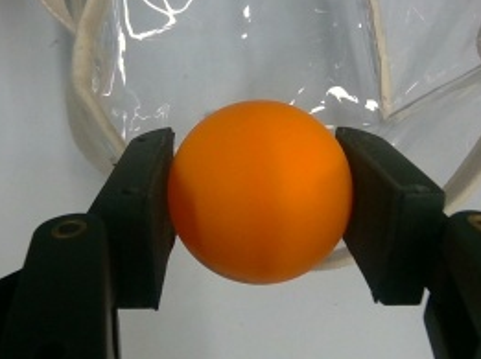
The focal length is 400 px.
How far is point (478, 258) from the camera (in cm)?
6.3
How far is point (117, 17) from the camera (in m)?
0.33
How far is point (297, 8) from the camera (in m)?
0.33
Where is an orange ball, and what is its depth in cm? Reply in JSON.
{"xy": [260, 177], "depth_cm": 8.5}
